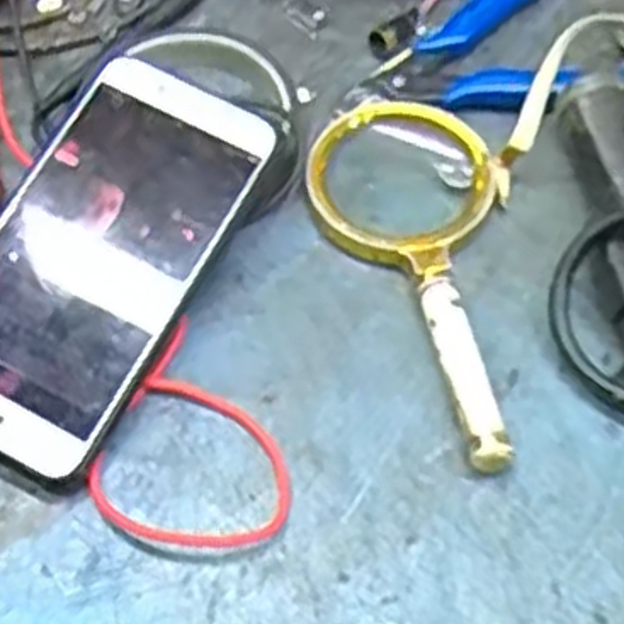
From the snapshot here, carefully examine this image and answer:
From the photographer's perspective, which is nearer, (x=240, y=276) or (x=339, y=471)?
(x=339, y=471)

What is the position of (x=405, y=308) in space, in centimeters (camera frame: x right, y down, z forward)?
(3.3, -0.1, 40.8)

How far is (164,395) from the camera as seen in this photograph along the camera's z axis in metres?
0.39

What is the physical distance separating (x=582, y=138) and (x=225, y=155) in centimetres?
13.2

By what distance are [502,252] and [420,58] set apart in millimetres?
93

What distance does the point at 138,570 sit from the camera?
1.167 ft

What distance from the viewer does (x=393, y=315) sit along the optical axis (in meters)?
0.41

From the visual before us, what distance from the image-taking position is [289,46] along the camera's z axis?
467mm

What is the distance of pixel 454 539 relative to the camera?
0.36 m

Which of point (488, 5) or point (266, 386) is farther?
point (488, 5)

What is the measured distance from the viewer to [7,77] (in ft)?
1.49

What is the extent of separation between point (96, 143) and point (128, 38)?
78 mm

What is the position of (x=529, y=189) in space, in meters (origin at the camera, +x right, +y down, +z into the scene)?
(0.082, -0.047, 0.437)

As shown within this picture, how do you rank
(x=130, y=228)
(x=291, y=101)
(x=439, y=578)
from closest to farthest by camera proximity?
1. (x=439, y=578)
2. (x=130, y=228)
3. (x=291, y=101)

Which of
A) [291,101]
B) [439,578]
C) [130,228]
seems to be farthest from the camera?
[291,101]

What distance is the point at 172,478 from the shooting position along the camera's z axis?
1.220 ft

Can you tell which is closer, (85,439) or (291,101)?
(85,439)

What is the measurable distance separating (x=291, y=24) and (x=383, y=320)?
0.484 feet

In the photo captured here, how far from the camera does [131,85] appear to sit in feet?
1.35

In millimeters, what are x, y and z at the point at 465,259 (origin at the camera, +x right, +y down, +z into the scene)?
(56, -19, 418)

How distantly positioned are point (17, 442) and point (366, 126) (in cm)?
18.1

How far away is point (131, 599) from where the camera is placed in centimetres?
35.1

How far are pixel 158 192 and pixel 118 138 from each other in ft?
0.09
